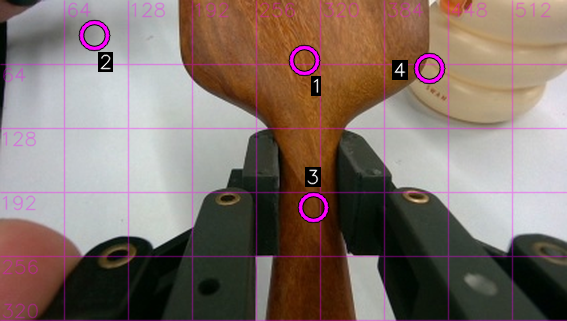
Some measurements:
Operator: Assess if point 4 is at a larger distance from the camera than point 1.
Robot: Yes
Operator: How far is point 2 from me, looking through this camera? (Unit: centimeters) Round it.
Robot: 31
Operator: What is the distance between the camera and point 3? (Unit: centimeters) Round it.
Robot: 9
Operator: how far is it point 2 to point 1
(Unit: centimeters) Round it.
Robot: 32
